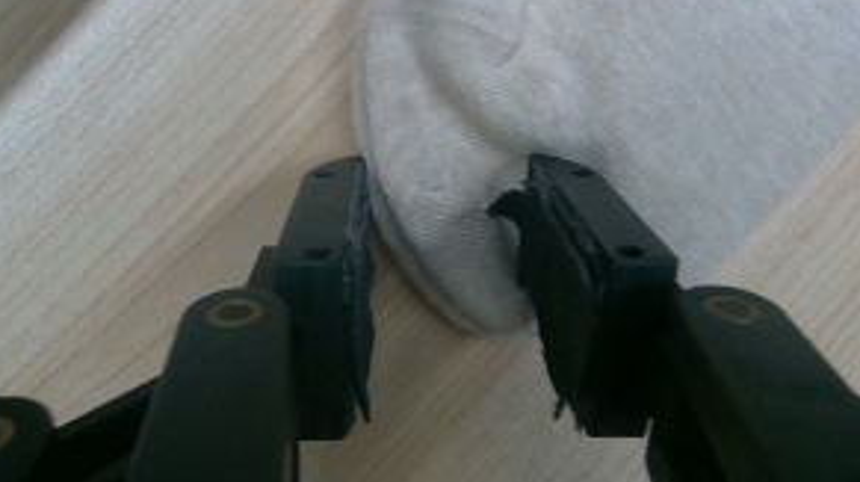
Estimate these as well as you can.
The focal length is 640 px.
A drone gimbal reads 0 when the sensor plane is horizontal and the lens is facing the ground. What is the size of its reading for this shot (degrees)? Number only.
11

